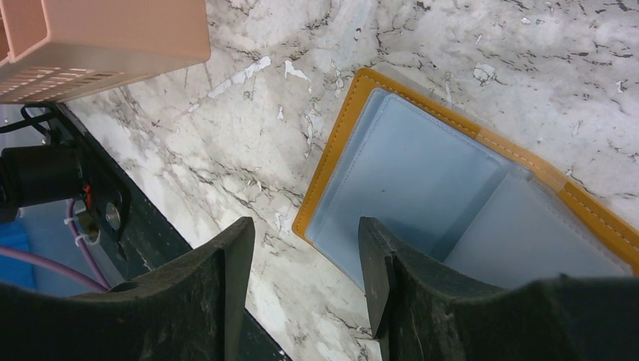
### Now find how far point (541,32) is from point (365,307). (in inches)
distance from point (365,307) to point (541,32) is roughly 6.0 inches

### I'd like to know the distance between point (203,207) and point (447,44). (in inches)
A string stretched from point (203,207) to point (447,44) would measure 8.1 inches.

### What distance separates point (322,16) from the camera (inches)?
The distance from the camera to point (322,16) is 6.5 inches.

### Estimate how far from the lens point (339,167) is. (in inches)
Measured from the camera, point (339,167) is 6.4 inches away.

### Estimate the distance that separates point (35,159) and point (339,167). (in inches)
A string stretched from point (35,159) to point (339,167) would measure 13.6 inches.

